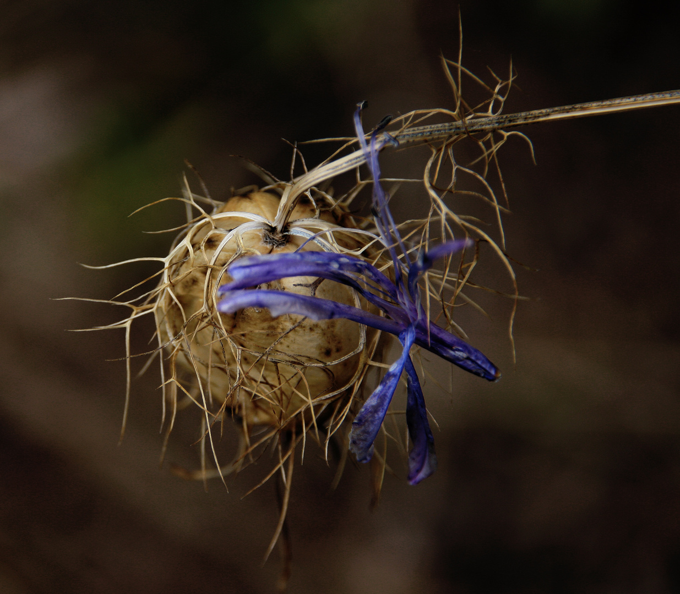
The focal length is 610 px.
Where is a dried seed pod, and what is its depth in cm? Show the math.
Position in the image: (251, 336)
Edge pixels: (228, 199), (288, 428)
Span in pixels = √((288 − 228)² + (428 − 199)²) = 237 px
Real span ≈ 2.5 cm
Distance = focal length × real span / span in pixels = 610 × 2.5 / 237 = 6.4 cm
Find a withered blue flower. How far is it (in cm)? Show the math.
Position in the image: (384, 299)
Edge pixels: (356, 111), (435, 467)
Span in pixels = √((435 − 356)² + (467 − 111)²) = 365 px
Real span ≈ 3.4 cm
Distance = focal length × real span / span in pixels = 610 × 3.4 / 365 = 5.7 cm
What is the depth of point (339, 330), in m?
0.063
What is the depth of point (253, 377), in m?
0.065
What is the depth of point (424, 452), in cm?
5.9
